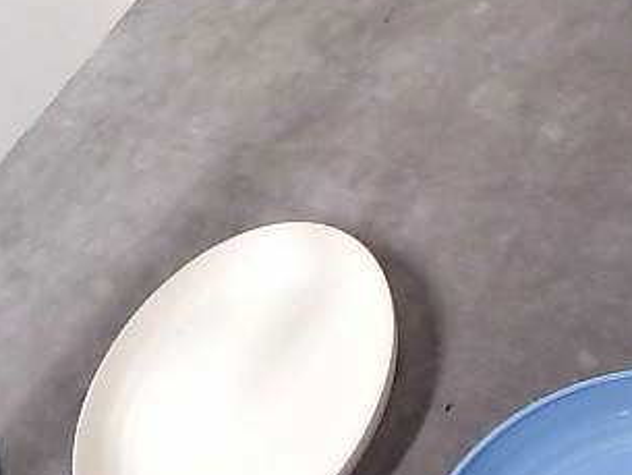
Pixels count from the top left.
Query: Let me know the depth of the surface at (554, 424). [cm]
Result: Maybe 37.3 cm.
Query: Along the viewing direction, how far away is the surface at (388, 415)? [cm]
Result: The surface at (388, 415) sits about 45.0 cm away.
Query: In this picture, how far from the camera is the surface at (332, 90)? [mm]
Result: The surface at (332, 90) sits about 632 mm away.
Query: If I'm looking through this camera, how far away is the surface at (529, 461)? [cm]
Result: 37.6 cm, roughly.
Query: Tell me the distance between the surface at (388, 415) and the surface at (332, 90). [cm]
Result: Roughly 26.1 cm.
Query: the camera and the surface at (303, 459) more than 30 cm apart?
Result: Yes
